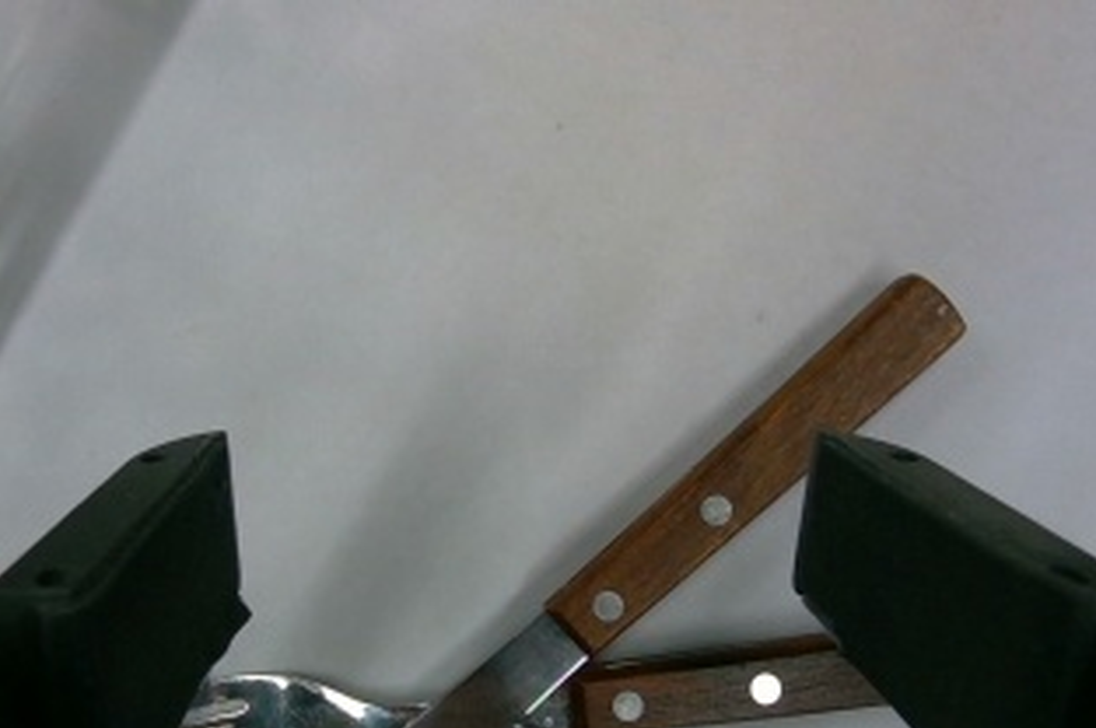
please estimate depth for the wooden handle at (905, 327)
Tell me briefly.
14.6 cm, roughly.
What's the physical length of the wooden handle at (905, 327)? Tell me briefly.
Somewhere around 9.6 cm.
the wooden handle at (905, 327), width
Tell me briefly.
Somewhere near 1.5 cm.
